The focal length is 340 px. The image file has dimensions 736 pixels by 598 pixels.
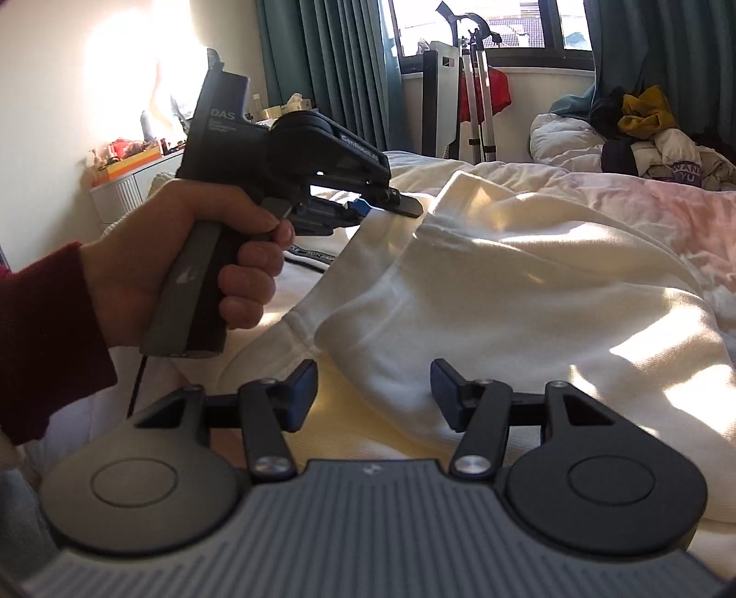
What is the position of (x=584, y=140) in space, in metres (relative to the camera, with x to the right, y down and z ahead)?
(0.692, -0.486, 0.906)

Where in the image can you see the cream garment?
(529, 285)

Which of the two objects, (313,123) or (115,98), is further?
(115,98)

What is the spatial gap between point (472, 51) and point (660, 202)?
104.3 centimetres

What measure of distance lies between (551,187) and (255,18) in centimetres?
214.5

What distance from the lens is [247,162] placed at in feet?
0.63

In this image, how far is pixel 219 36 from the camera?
1406 mm

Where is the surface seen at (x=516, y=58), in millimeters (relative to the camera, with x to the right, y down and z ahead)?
(673, -1097, 1267)

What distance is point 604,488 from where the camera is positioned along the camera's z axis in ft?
0.14

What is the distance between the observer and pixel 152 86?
118.6 centimetres

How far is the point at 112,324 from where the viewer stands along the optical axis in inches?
5.82

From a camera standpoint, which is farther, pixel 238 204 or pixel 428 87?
pixel 428 87

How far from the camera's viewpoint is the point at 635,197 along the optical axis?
374 millimetres

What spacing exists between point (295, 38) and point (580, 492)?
2188 mm

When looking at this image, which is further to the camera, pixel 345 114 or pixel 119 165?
pixel 345 114

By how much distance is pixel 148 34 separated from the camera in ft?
3.46

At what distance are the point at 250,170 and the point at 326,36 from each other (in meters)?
1.85

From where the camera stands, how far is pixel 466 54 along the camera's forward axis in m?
1.08
